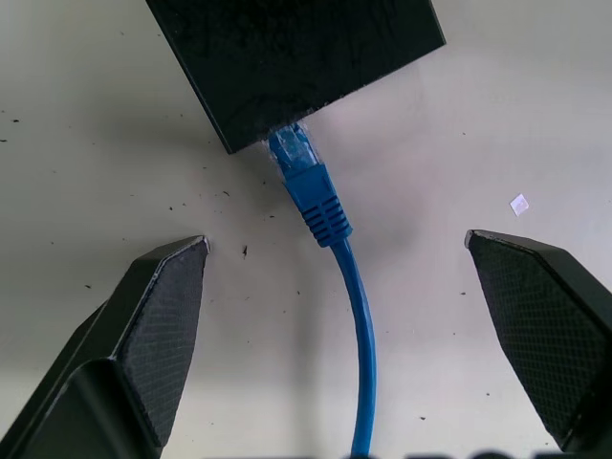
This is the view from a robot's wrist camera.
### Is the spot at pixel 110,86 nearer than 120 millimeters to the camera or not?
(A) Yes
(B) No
A

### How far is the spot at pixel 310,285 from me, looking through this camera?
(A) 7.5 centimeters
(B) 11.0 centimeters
B

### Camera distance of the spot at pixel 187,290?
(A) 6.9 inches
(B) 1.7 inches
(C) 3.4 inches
C

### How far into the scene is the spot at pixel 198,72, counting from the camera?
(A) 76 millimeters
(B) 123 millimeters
A

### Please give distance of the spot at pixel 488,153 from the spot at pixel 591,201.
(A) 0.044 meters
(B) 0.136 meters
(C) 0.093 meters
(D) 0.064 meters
A

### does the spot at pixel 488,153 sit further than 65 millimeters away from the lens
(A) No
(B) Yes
B

